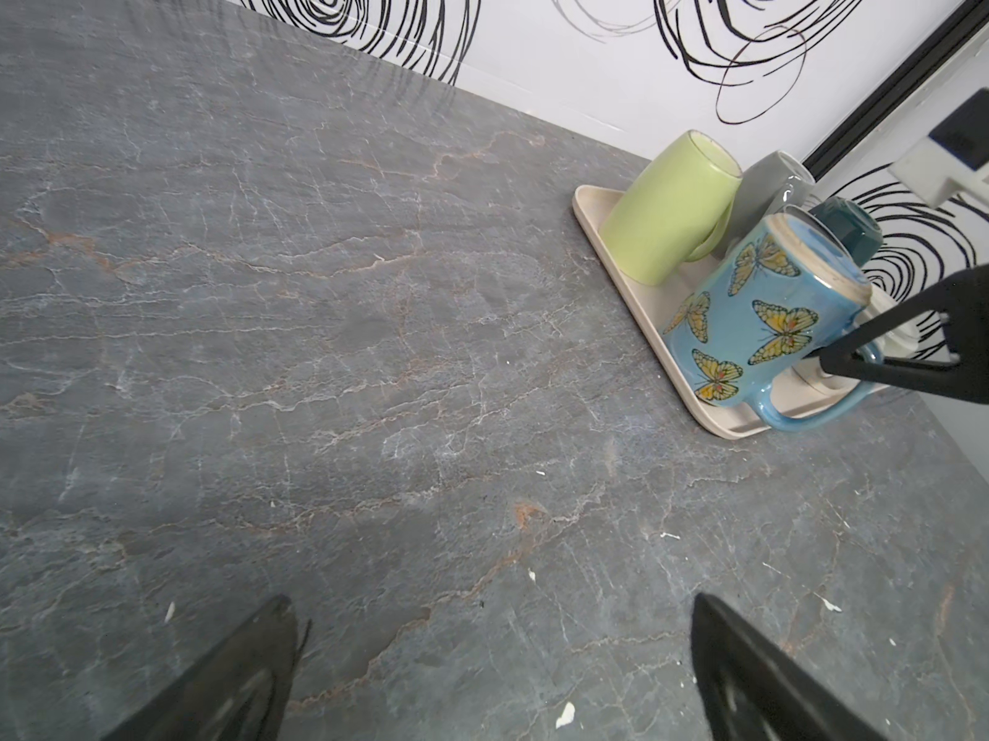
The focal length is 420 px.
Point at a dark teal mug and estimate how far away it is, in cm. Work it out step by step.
Location: (851, 225)
Edges: (826, 200), (875, 253)
Apparent span = sqrt((875 - 826)^2 + (253 - 200)^2) = 72 px
Real span: about 6.7 cm
Distance = focal length * real span / apparent span = 420 * 6.7 / 72 = 39.1 cm
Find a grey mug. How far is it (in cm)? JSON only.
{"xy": [766, 187], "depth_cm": 44.2}
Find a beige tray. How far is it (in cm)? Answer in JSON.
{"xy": [588, 205], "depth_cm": 41.8}
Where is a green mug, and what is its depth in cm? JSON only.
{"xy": [664, 205], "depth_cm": 34.5}
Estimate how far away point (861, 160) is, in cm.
66.7
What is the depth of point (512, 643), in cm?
18.8
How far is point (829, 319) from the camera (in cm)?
27.3
